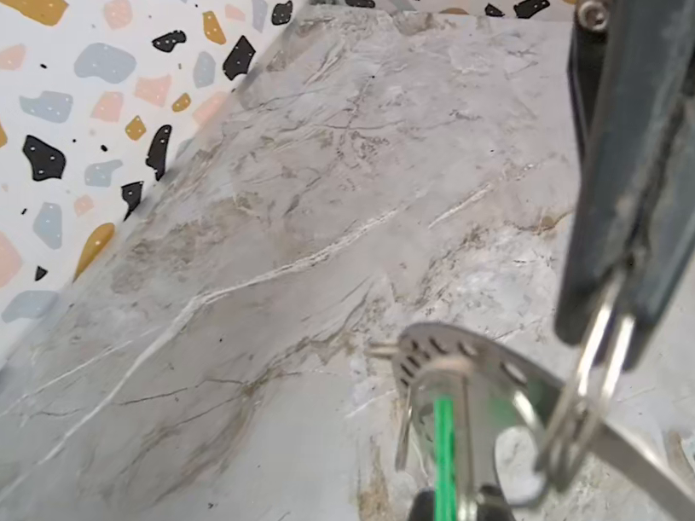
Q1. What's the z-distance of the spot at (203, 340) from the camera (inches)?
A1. 19.2 in.

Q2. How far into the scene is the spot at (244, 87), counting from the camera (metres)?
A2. 0.682 m.

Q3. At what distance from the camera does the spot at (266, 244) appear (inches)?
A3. 20.7 in.

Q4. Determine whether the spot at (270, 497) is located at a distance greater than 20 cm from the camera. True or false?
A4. True.

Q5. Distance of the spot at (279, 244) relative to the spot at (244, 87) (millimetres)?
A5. 245 mm.

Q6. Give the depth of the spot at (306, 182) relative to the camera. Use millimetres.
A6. 556 mm.

